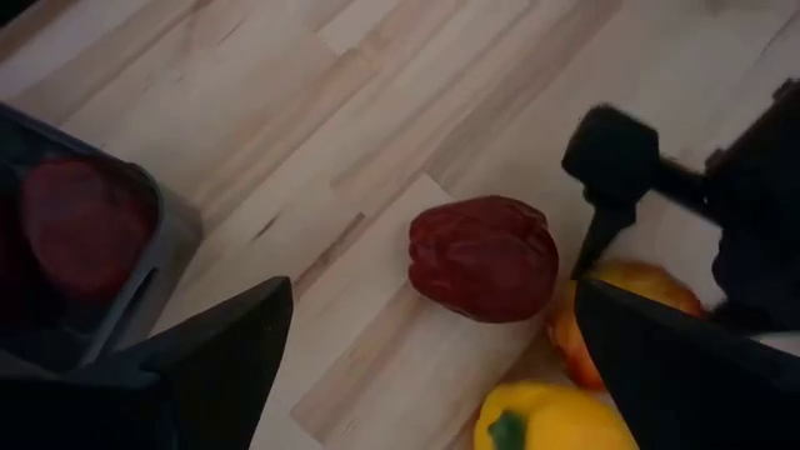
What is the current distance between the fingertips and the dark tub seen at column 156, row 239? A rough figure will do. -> 15 cm
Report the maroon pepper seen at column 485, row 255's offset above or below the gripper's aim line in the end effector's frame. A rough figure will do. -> down: 3 cm
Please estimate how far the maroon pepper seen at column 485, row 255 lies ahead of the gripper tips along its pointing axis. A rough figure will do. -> 10 cm
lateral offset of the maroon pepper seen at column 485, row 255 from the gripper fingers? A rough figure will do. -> right: 3 cm
